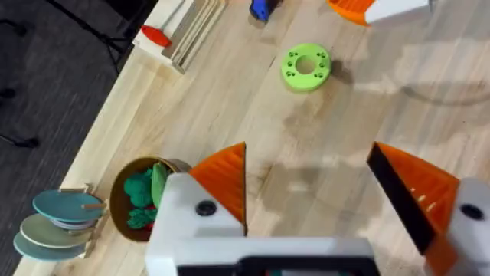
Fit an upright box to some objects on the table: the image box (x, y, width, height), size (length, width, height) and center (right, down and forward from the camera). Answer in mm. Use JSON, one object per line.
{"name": "green ring", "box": [281, 43, 50, 49], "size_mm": [87, 84, 20], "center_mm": [112, -126, 517]}

